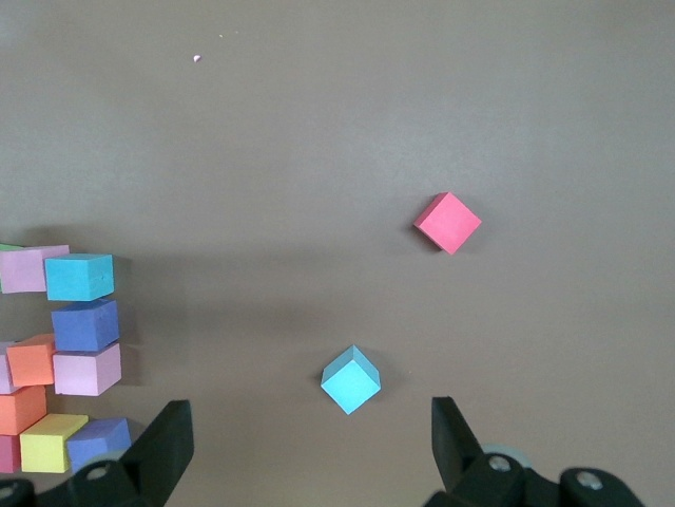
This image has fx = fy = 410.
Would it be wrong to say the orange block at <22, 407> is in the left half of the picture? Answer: no
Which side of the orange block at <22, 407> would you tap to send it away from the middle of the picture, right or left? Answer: right
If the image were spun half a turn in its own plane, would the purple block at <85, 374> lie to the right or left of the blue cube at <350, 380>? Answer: right
